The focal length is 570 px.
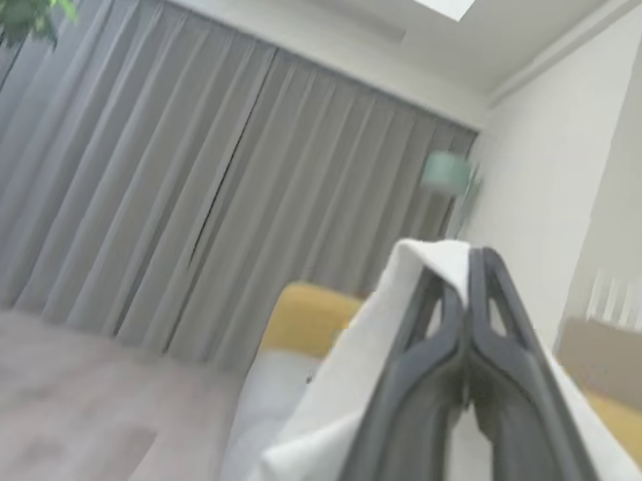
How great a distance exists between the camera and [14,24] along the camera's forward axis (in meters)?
2.932

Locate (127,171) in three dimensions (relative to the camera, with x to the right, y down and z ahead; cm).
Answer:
(-113.6, -42.7, 375.6)

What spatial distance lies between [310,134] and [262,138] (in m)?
0.301

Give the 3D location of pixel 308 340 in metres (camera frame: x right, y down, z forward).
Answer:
(-0.048, 0.500, 2.941)

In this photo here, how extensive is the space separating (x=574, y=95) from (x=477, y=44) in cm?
99.7

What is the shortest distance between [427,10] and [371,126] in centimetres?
92.8

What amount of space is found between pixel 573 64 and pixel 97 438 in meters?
2.555

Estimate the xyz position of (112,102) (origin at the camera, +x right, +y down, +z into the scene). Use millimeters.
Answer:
(-1233, -849, 3761)

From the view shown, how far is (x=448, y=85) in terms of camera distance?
389.0 cm

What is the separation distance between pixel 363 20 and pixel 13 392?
8.993ft

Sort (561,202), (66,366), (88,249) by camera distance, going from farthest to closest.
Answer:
(88,249)
(66,366)
(561,202)

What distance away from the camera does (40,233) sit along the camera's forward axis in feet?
12.204

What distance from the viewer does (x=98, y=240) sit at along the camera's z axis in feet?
12.214

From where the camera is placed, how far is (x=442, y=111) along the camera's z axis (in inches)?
152.77

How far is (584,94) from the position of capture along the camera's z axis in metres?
2.341

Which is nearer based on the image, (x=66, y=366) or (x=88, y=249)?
(x=66, y=366)

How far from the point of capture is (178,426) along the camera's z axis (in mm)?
2439

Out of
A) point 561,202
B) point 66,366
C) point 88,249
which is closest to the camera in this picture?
point 561,202

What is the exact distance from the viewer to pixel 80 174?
373.2 cm

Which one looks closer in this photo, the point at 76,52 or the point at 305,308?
the point at 305,308

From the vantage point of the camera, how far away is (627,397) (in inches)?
56.62

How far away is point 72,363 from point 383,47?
2.610 metres

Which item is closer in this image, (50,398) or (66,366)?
(50,398)
